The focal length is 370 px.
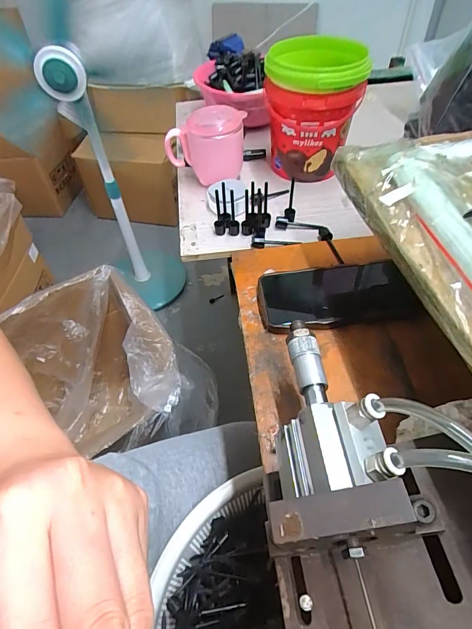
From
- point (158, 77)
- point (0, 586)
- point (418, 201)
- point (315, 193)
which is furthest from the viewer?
point (158, 77)

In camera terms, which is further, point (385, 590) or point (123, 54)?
point (123, 54)

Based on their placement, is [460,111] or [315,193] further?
[315,193]

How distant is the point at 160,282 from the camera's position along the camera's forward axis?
4.884 feet

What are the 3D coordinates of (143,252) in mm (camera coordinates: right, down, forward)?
(-383, -255, 1515)

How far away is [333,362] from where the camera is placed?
1.177 feet

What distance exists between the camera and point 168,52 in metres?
1.302

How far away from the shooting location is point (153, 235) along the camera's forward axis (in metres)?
1.568

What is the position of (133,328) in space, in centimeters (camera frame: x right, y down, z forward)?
(-21.6, 2.9, 77.6)

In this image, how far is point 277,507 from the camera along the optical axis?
0.641ft

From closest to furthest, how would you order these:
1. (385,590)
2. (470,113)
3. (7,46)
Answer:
(385,590) → (470,113) → (7,46)

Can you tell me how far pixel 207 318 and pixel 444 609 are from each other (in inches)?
45.97

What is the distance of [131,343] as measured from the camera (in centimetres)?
75.9

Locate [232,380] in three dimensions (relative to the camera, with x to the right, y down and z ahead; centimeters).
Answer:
(-1.3, 22.0, 121.2)

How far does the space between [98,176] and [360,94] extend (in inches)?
54.75

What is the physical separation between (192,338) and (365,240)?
90.9 cm

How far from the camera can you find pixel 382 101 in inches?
29.74

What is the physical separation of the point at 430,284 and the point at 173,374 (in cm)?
52.8

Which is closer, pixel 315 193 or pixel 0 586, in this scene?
pixel 0 586

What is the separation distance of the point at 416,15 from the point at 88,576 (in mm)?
1992

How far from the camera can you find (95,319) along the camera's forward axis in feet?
2.842

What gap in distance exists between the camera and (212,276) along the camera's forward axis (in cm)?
143.5

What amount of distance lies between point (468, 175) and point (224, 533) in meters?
0.455
